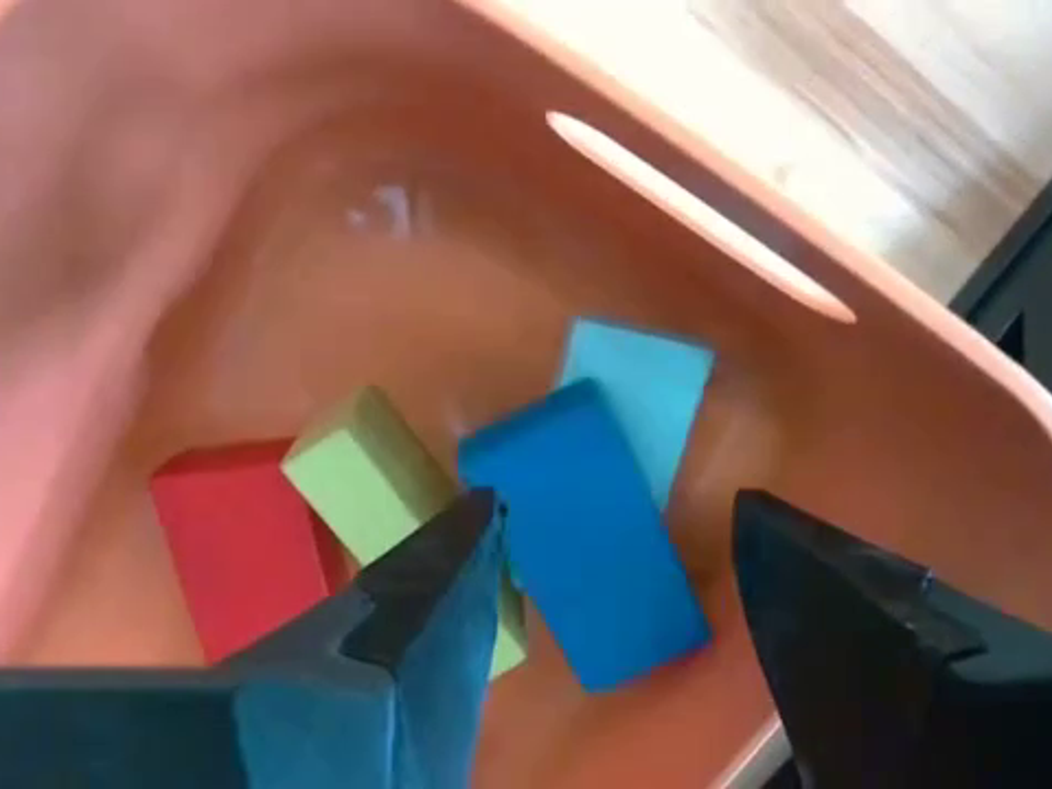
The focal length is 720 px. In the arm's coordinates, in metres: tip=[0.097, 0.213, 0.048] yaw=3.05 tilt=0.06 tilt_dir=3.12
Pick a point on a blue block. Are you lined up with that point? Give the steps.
Blue block: pixel (590, 527)
Going straight down, the gripper lands at: (605, 455)
Error right in the image ≈ -0.003 m
Error up in the image ≈ -0.014 m
Image right, in the arm's axes = (cos(yaw), sin(yaw)) = (cos(3.05), sin(3.05)) = (-0.996, 0.091)
Image up, in the arm's axes = (-sin(yaw), cos(yaw)) = (-0.091, -0.996)
Move = error right × image right + error up × image up = -0.003 × (-0.996, 0.091) + (-0.014) × (-0.091, -0.996) = (0.004, 0.014) m
Target = tip + move = (0.097, 0.213) + (0.004, 0.014) = (0.101, 0.227) m
Distance to move = √(0.004² + 0.014²) = 0.015 m
Lined up (within 0.02 m)? 0.015 < 0.02, so yes
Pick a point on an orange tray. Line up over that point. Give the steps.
Orange tray: pixel (897, 329)
Going straight down, the gripper lands at: (605, 455)
Error right in the image ≈ 0.033 m
Error up in the image ≈ 0.031 m
Image right, in the arm's axes = (cos(yaw), sin(yaw)) = (cos(3.05), sin(3.05)) = (-0.996, 0.091)
Image up, in the arm's axes = (-sin(yaw), cos(yaw)) = (-0.091, -0.996)
Move = error right × image right + error up × image up = 0.033 × (-0.996, 0.091) + 0.031 × (-0.091, -0.996) = (-0.036, -0.028) m
Target = tip + move = (0.097, 0.213) + (-0.036, -0.028) = (0.061, 0.185) m
Distance to move = √((-0.036)² + (-0.028)²) = 0.046 m
Lined up before moving (within 0.02 m)? 0.046 ≥ 0.02, so no
